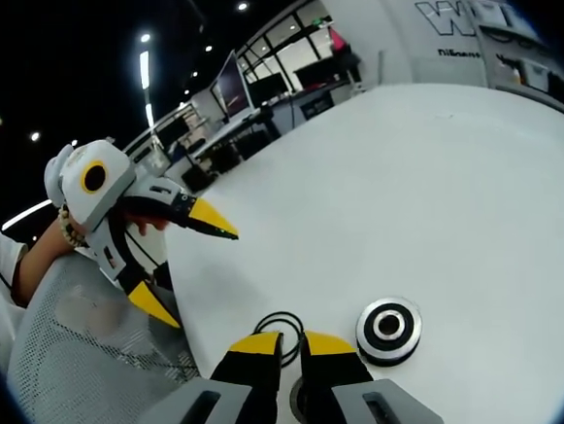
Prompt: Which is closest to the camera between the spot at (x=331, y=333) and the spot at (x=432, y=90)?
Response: The spot at (x=331, y=333) is closer to the camera.

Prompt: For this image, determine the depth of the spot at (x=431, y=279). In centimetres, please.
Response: The spot at (x=431, y=279) sits about 11.7 centimetres away.

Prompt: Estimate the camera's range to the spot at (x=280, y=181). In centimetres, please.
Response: I'd say 36.9 centimetres.

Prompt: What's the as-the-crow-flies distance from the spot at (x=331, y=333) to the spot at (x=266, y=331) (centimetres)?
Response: That's roughly 5.6 centimetres.

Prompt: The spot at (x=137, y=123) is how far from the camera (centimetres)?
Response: I'd say 334.2 centimetres.

